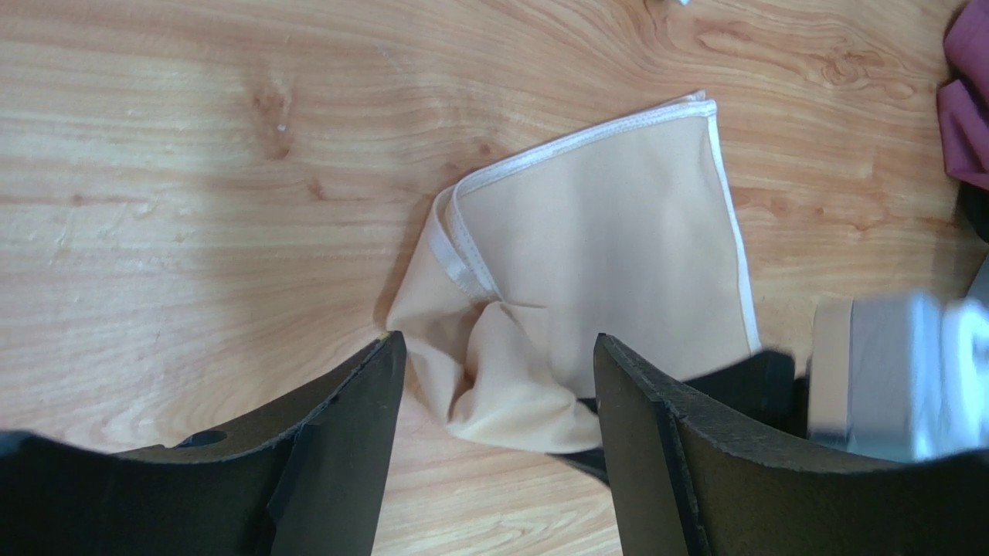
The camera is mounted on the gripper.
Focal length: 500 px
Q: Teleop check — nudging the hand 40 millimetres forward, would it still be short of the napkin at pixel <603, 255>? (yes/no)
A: Yes
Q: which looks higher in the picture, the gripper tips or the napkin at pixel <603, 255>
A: The napkin at pixel <603, 255>
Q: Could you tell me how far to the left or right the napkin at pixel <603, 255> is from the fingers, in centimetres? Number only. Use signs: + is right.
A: 5.6
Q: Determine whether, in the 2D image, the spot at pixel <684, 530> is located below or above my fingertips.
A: Below
